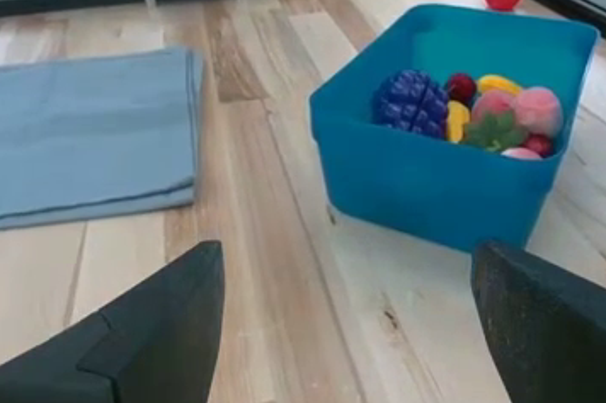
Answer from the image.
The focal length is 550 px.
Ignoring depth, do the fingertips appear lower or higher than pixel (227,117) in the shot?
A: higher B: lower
B
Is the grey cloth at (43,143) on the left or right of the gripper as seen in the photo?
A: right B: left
B
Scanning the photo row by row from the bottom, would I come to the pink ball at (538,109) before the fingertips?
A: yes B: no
B
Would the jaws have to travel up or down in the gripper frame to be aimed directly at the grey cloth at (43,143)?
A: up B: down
B
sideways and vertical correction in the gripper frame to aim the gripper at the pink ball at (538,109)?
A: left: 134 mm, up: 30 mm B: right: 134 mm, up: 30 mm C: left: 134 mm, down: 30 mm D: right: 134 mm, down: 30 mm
D
